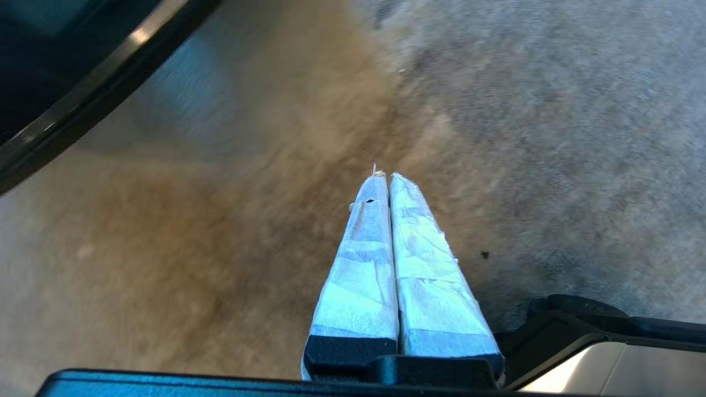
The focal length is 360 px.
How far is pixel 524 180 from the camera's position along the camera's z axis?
0.55 meters

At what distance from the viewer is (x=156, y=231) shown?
0.56m

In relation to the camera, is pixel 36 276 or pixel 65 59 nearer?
pixel 65 59

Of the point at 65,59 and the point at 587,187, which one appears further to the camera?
the point at 587,187

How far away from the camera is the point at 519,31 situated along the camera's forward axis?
0.54 m

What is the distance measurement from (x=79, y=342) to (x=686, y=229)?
98.7 centimetres

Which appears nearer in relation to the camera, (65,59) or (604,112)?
(65,59)

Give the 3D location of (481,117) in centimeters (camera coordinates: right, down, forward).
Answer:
(19.6, -13.3, 54.8)

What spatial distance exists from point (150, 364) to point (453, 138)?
601mm

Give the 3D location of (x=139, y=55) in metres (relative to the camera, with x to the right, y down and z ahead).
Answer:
(-0.070, -0.048, 0.116)

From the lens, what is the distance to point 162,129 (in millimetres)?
545

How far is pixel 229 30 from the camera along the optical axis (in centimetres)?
53.7

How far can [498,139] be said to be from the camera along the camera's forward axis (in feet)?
1.80

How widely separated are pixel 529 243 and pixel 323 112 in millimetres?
383

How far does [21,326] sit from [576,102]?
0.94 meters

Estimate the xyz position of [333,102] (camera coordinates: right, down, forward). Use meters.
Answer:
(-0.031, -0.155, 0.544)

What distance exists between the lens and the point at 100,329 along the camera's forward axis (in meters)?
0.56

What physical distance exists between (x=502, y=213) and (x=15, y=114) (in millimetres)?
561

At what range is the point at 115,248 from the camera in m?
0.56

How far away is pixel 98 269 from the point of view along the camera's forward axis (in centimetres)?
55.8

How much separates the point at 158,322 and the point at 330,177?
1.178ft
